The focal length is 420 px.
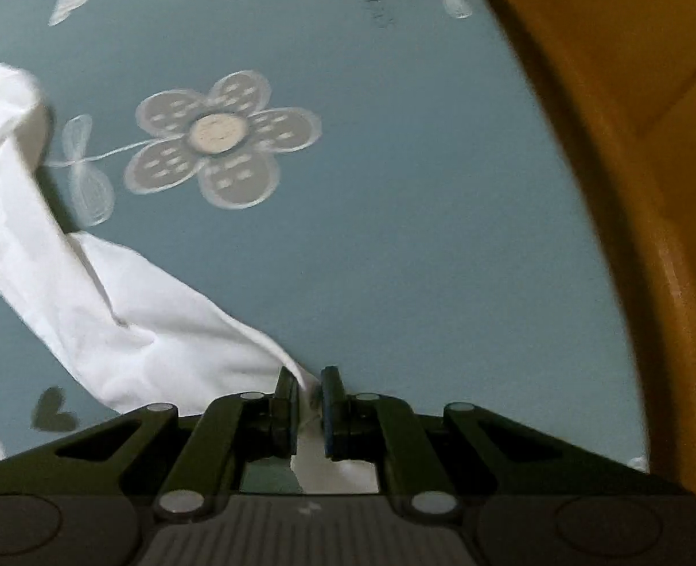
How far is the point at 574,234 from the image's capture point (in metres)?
0.335

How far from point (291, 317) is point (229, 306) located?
0.043 meters

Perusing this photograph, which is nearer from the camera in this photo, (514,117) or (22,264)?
(22,264)

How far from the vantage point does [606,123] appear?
0.958 feet

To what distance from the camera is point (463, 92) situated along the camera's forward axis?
372 millimetres

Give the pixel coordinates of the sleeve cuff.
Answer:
(307,390)

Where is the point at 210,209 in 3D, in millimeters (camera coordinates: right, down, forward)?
(-102, -55, 305)

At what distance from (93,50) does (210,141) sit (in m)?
0.214

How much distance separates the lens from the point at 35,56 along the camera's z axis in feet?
1.142

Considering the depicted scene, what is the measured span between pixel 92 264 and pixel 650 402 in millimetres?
449

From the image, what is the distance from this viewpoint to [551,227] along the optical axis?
0.334 m

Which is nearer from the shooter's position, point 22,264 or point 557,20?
point 22,264

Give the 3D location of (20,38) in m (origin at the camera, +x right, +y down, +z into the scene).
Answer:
(-0.412, -0.319, 0.358)

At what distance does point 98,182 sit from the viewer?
0.302 metres

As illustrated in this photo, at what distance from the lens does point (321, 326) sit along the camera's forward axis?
286 millimetres

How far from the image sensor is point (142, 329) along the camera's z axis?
0.226 meters

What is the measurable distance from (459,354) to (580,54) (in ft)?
0.957

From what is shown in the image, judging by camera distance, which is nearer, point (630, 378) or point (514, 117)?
point (630, 378)
